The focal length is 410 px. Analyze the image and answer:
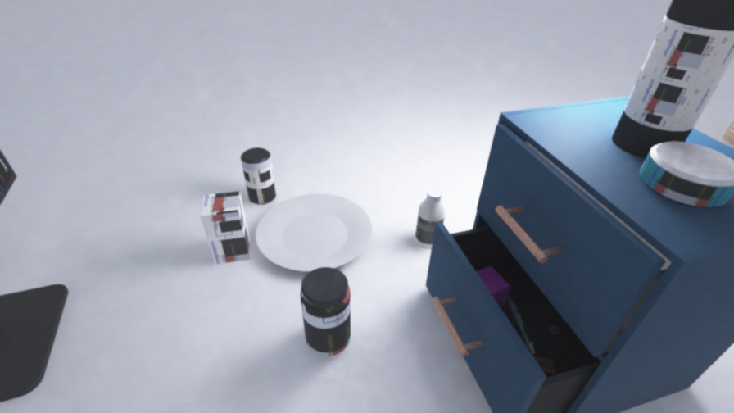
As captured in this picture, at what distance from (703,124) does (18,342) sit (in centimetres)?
187.4

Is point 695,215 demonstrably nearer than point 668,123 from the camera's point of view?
Yes

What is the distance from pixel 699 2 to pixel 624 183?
0.616 feet

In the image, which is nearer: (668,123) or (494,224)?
(668,123)

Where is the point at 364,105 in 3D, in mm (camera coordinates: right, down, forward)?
(-7, -349, 1408)

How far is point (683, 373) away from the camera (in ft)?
1.887

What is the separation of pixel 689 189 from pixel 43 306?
96.6 cm

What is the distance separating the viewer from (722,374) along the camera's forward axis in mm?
654

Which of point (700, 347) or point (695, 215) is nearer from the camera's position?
point (695, 215)

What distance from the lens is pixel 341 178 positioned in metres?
1.061

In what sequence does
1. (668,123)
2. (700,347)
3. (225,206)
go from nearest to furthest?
(668,123) → (700,347) → (225,206)

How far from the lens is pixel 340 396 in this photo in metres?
0.614

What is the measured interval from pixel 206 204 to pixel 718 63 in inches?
29.89

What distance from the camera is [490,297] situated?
1.817 feet

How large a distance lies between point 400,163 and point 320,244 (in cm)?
37.8

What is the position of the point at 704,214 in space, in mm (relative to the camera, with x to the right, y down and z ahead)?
(343, 8, 416)

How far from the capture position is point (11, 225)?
35.20 inches

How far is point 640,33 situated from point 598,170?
2.244 metres

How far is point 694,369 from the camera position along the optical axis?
0.578m

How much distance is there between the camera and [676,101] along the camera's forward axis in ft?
1.481

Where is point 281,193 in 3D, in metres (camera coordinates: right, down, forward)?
(-0.211, -0.031, 1.004)

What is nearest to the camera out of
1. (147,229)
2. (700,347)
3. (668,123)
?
(668,123)

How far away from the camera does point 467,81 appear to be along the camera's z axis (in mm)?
1594
